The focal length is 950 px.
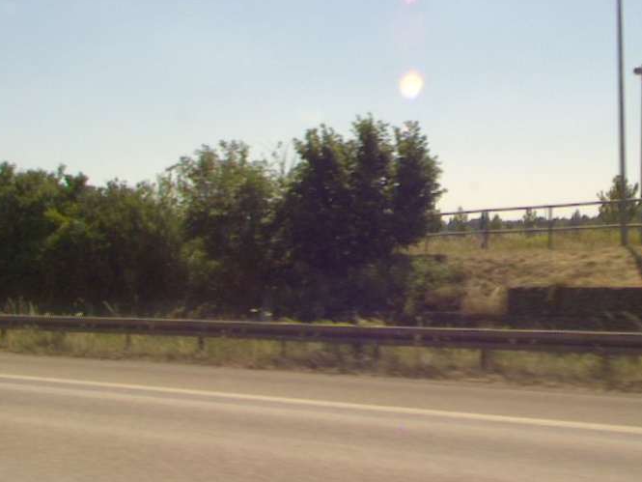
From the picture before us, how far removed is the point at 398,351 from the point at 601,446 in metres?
7.01

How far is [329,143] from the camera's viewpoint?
838 inches

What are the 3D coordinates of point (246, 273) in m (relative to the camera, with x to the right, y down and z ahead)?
(-1.75, 0.77, 23.02)

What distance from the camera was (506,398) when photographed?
12.2 m

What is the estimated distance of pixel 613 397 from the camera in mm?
12118

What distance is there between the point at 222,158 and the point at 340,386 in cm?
1118

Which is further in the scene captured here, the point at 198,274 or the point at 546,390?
the point at 198,274

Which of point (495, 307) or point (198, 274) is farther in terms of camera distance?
point (198, 274)

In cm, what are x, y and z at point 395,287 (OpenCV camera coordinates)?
(158, 94, 1984)

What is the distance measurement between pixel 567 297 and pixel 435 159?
5366mm

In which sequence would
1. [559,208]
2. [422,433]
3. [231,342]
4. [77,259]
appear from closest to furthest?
[422,433]
[231,342]
[559,208]
[77,259]

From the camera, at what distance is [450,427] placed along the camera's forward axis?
32.2 ft

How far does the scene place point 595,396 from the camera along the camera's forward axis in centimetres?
1219

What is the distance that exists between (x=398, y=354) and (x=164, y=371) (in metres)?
3.96

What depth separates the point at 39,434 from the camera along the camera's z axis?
31.3 ft

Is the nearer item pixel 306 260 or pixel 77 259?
pixel 306 260

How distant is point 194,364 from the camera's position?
56.2ft

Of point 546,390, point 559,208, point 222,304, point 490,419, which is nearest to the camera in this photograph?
point 490,419

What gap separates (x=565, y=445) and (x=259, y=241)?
43.0 ft

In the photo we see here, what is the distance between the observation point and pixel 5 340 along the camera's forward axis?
21.2m

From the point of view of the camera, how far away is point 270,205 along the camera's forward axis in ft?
72.6

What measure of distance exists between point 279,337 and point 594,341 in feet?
19.0

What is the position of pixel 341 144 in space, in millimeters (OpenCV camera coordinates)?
(502, -2127, 21804)
